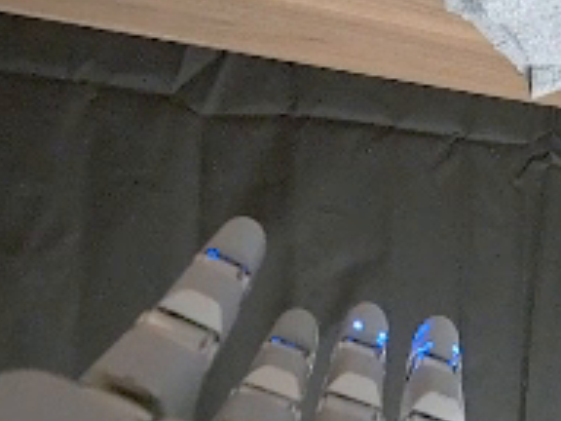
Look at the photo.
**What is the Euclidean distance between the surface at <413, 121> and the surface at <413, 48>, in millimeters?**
127 millimeters

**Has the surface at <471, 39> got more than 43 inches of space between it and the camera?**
No

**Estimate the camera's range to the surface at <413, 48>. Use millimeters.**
617 millimeters

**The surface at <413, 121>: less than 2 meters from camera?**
Yes

